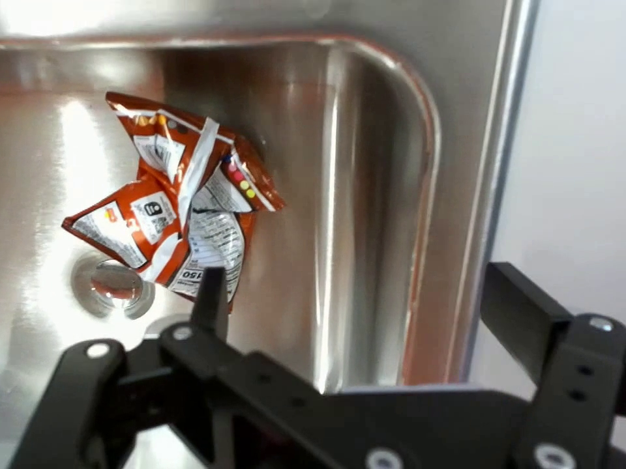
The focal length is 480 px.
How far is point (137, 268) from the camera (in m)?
0.31
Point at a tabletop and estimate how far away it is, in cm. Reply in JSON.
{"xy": [580, 182], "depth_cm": 21.2}
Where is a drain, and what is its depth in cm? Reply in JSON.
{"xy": [111, 290], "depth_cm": 38.9}
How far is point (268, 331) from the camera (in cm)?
37.7
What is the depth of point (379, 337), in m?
0.30
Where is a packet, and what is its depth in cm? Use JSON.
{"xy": [182, 202], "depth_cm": 27.0}
